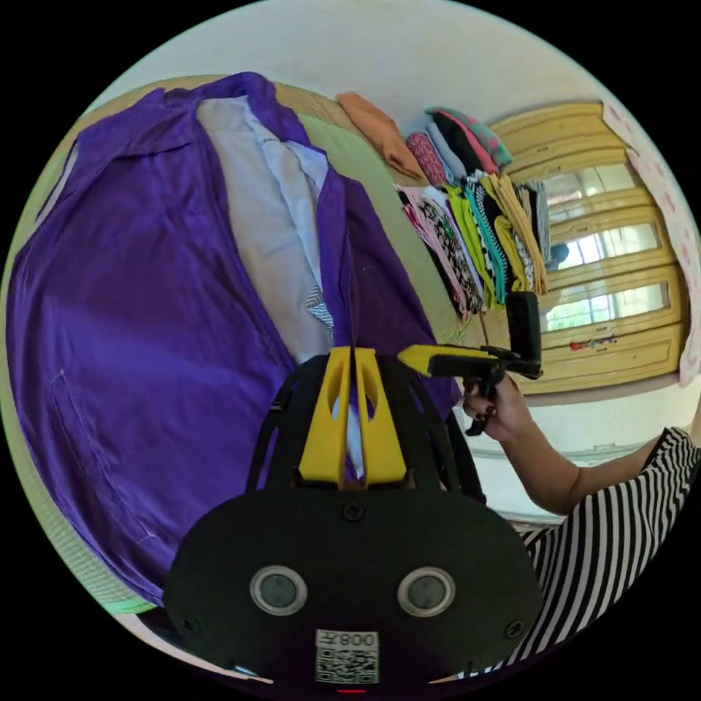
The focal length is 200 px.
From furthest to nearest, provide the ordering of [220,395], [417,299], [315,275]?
[417,299] > [315,275] > [220,395]

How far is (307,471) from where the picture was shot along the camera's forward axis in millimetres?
63

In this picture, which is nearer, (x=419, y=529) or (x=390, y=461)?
(x=419, y=529)

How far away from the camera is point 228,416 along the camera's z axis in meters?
0.180

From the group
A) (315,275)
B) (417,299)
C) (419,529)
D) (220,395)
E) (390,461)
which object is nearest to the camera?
(419,529)

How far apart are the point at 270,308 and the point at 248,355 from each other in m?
0.068

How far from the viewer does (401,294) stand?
15.38 inches

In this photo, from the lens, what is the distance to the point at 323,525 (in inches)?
1.71

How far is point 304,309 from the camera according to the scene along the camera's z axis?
26.3 cm

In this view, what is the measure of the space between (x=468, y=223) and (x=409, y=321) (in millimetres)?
384

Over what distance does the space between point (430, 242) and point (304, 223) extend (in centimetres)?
44.3

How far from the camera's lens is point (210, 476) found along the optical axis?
155 millimetres

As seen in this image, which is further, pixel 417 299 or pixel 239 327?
pixel 417 299

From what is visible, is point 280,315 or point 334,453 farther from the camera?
point 280,315

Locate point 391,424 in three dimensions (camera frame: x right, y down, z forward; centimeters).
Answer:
(1.4, 2.7, 7.8)

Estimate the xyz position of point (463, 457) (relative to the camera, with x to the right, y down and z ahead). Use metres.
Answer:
(0.240, 0.221, 0.383)

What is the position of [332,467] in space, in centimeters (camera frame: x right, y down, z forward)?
(-0.8, 3.8, 6.4)

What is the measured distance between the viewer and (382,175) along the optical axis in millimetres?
489

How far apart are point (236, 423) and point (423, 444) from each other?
0.190 metres

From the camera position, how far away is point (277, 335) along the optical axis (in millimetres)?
223

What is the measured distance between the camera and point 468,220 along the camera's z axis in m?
0.451

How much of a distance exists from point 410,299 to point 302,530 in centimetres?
41.0

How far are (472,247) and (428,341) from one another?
35.3 cm
